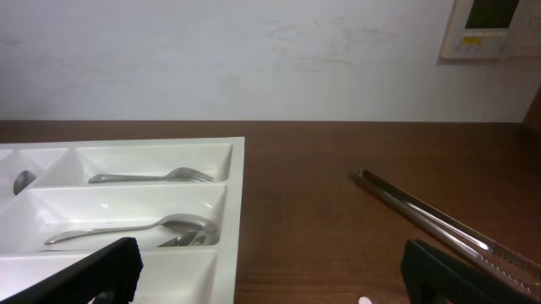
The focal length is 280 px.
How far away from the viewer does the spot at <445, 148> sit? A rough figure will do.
519 millimeters
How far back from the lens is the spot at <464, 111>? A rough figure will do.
613 millimeters
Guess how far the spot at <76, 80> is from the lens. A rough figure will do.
595 millimeters
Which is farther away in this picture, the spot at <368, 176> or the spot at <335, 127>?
the spot at <335, 127>
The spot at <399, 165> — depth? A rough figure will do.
467 millimeters
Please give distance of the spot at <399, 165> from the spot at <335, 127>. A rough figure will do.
171 millimeters
